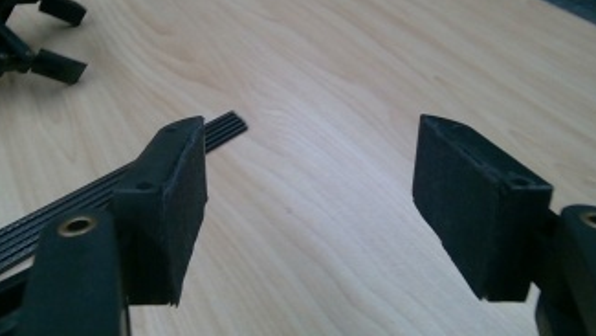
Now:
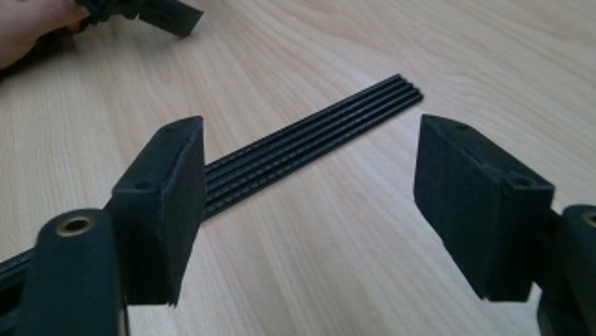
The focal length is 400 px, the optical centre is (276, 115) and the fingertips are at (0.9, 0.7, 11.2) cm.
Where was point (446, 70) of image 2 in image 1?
[267, 106]
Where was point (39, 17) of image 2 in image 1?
out of view
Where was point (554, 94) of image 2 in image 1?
[334, 121]
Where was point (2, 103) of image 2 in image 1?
out of view
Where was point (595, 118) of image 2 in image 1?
[355, 137]
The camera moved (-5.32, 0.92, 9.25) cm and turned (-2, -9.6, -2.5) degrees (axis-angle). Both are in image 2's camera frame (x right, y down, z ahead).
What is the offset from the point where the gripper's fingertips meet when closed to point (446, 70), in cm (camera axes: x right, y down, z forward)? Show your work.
Match in image 1: (267, 106)
Lens distortion: small
Without the rotation = (267, 106) rotated by (2, 9.6, 2.5) degrees = (335, 93)
Shift in x = 335 - 446 = -111 px
Pixels from centre = 335 - 276 = 59 px
Depth = (focal length * move right - pixels from centre * move ahead) / shift = (400 * (-5.32) - 59 * 9.25) / (-111) = (-2128 - 545.75) / (-111) = -2673.75 / (-111) = 24.1 cm
Right of the camera = (x - centre x) * depth / focal length = (446 - 276) * 24.1 / 400 = 10.2 cm
Down from the camera = (y - centre y) * depth / focal length = (70 - 115) * 24.1 / 400 = -2.7 cm
Offset = (right, down, depth) - fingertips = (10.2, -2.7, 24.1) - (0.9, 0.7, 11.2) = (9.3, -3.4, 12.9) cm
Would the fingertips close on that exact spot? no
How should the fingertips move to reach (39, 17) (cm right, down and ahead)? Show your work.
Match in image 1: out of view, so can't triangulate
Depth: about 26.3 cm
Right of the camera = (x - centre x) * depth / focal length = (39 - 276) * 26.3 / 400 = -15.6 cm
Down from the camera = (y - centre y) * depth / focal length = (17 - 115) * 26.3 / 400 = -6.4 cm
Offset = (right, down, depth) - fingertips = (-15.6, -6.4, 26.3) - (0.9, 0.7, 11.2) = (-16.5, -7.1, 15.1) cm
Would the fingertips close on that exact spot? no
